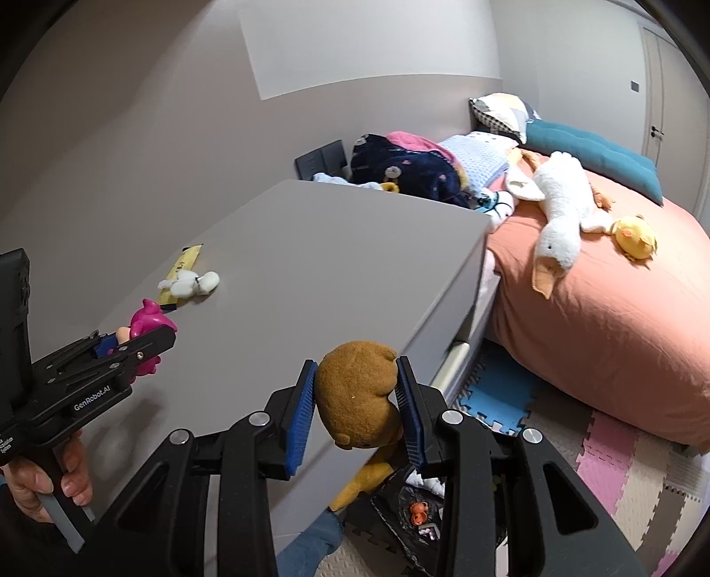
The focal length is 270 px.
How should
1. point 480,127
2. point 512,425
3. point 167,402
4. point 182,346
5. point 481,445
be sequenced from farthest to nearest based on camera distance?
point 480,127 > point 512,425 > point 182,346 > point 167,402 > point 481,445

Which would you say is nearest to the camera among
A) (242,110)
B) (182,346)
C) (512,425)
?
(182,346)

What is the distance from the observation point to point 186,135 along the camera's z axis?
389 mm

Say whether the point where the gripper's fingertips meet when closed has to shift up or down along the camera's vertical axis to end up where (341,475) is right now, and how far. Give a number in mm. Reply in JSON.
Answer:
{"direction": "down", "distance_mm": 160}

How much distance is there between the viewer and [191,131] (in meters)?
0.39

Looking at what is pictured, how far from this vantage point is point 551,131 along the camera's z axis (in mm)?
1168

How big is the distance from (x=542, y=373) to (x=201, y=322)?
1007 millimetres

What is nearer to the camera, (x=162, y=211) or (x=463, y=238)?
(x=463, y=238)

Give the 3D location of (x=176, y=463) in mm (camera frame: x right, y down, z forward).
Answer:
(-47, 43, 50)

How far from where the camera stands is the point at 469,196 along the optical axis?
764 mm

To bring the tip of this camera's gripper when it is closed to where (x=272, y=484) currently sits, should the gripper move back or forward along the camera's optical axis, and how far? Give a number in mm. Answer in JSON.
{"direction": "forward", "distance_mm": 41}

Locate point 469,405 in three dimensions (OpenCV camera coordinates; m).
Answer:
(0.412, 0.386, 0.884)

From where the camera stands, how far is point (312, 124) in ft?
1.99

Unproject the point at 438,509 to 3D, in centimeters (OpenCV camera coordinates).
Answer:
(25.3, 64.5, 62.6)

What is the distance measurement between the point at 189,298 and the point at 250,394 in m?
0.21

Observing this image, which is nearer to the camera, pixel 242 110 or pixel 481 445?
pixel 481 445

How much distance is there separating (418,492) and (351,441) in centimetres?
82.8

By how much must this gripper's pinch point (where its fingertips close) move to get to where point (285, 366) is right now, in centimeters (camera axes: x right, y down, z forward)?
(-6.8, 2.7, 11.7)

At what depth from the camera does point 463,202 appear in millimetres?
646

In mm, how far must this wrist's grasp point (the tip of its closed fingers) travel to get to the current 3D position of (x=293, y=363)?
135

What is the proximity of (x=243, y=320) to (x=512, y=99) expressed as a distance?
210.7 centimetres

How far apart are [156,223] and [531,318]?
38.94 inches

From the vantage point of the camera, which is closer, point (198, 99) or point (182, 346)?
point (182, 346)

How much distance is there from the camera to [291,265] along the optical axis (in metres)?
0.36

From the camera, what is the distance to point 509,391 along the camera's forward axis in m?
0.87

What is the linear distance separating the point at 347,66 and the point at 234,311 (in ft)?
2.51

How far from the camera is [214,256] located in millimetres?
420
